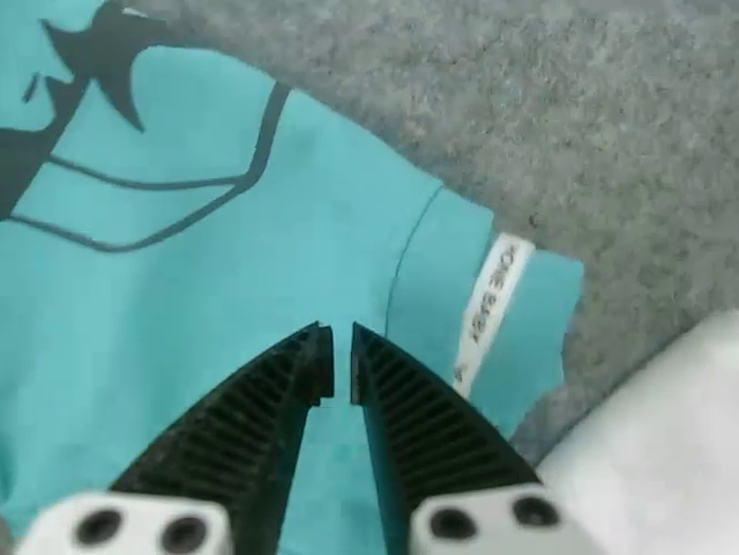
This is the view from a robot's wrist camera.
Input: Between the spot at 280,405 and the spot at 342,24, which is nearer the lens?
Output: the spot at 280,405
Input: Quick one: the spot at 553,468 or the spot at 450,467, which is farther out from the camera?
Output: the spot at 553,468
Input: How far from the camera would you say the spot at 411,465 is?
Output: approximately 3.5 inches
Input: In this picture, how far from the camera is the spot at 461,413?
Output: approximately 4.0 inches
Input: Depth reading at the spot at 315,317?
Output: approximately 6.5 inches
